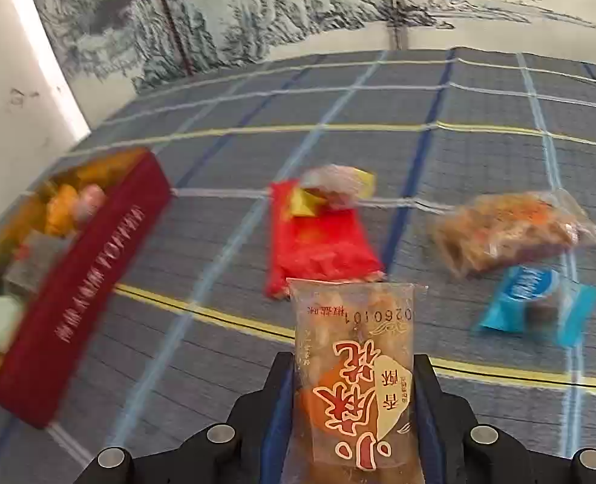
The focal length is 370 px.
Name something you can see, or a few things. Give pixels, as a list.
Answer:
- clear fried-snack packet (355, 402)

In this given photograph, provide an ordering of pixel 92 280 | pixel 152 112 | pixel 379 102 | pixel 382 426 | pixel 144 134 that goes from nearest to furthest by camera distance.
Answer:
pixel 382 426
pixel 92 280
pixel 379 102
pixel 144 134
pixel 152 112

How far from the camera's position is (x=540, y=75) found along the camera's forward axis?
0.364 m

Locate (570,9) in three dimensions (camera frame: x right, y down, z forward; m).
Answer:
(0.444, -0.419, 0.416)

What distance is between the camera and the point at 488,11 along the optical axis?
50.3 centimetres

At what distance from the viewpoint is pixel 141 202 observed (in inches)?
11.21

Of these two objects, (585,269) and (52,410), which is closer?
(585,269)

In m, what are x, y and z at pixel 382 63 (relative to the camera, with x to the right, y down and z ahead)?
(0.111, -0.254, 0.475)

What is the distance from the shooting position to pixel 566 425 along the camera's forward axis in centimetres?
10.8

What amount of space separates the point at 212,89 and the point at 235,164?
31.7 cm

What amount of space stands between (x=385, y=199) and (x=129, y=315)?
18.7 centimetres

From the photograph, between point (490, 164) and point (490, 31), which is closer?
point (490, 164)

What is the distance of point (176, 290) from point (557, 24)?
698 mm

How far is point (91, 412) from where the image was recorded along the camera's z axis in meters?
0.177

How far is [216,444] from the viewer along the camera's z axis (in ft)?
0.231

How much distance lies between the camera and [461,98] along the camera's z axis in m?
0.338

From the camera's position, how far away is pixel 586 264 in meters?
0.160

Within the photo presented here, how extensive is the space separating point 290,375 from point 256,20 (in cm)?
78.0
